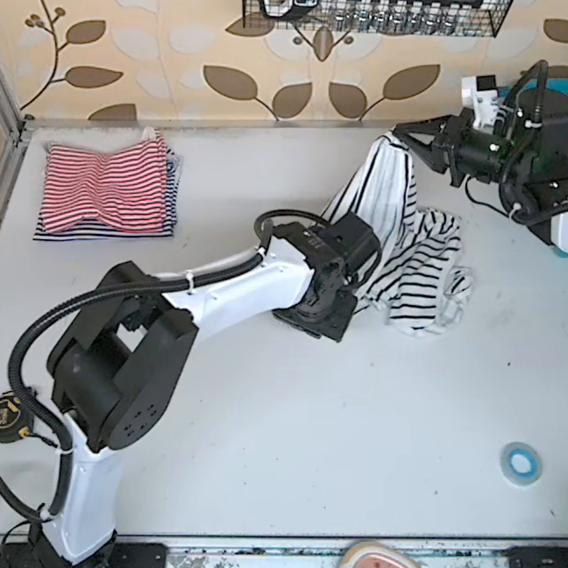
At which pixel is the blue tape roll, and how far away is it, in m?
(520, 462), 0.845 m
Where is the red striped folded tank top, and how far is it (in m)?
(128, 190), 1.098 m
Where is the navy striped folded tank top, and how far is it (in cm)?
(174, 161), 116.0 cm
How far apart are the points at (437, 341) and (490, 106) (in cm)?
35.1
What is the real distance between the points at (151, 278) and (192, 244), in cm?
51.4
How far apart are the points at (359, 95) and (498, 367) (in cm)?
54.6
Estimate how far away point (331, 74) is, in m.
1.181
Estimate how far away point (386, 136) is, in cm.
87.1
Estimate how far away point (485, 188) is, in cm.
80.4
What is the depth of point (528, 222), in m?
0.715
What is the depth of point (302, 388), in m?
0.914
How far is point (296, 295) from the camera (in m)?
0.657
